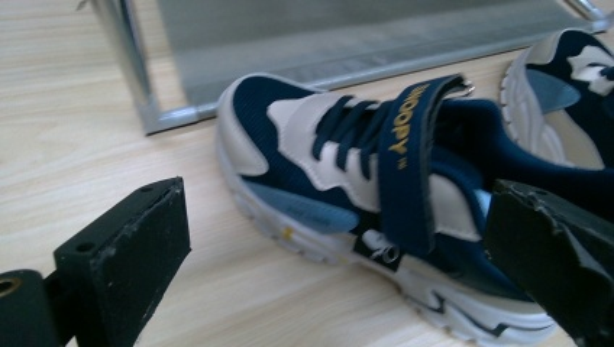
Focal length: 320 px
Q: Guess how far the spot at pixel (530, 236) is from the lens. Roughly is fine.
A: 0.07 m
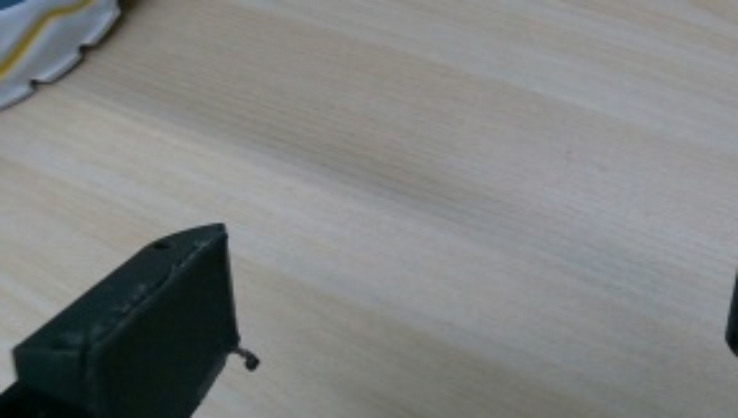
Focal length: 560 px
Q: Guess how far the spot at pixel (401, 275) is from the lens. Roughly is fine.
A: 0.15 m
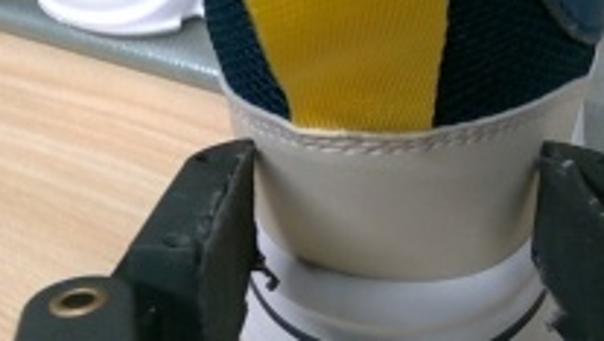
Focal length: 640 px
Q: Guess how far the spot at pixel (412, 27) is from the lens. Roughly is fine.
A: 0.07 m
